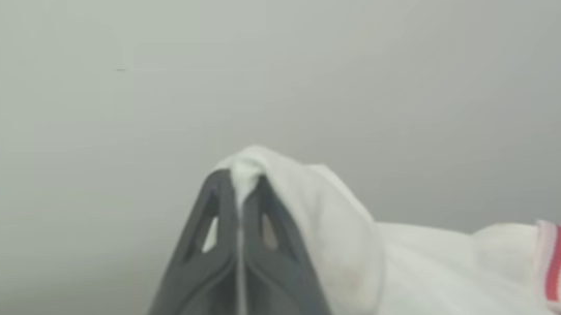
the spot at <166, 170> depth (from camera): 22.4 inches
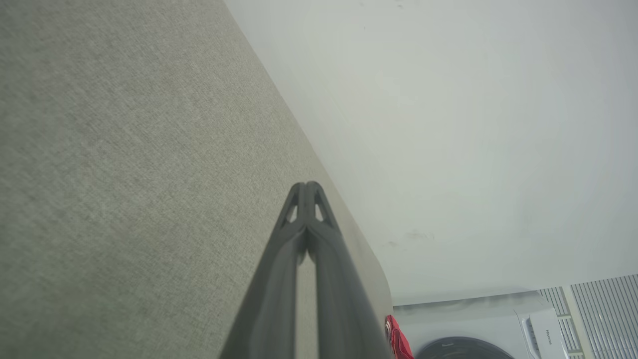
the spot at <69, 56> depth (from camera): 5.5 inches
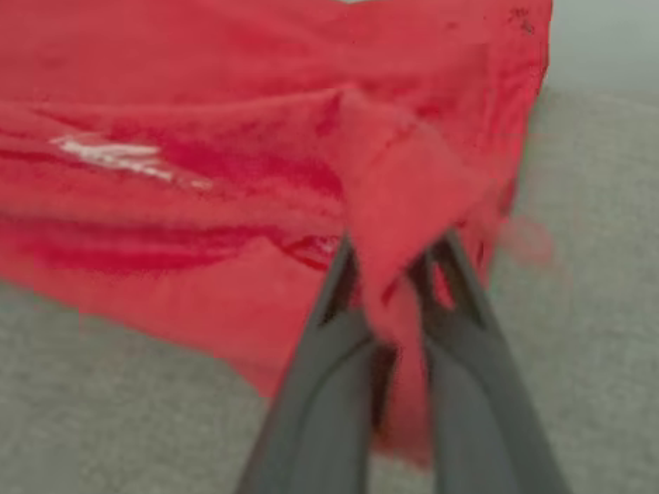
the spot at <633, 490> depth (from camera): 7.0 inches
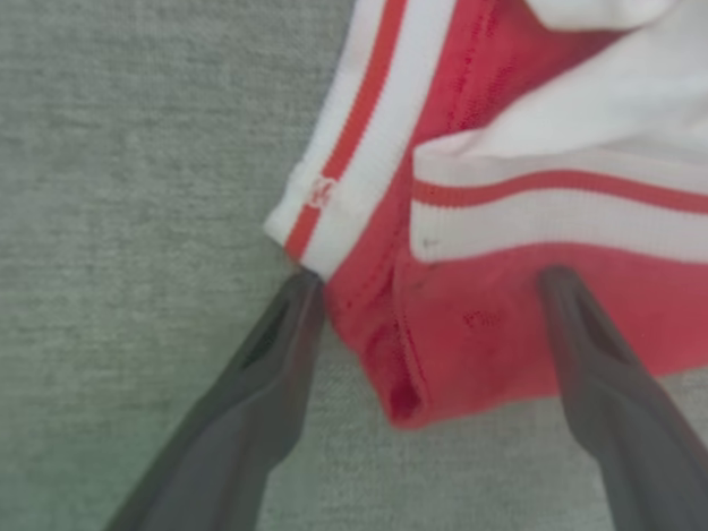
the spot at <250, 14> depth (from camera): 3.8 inches
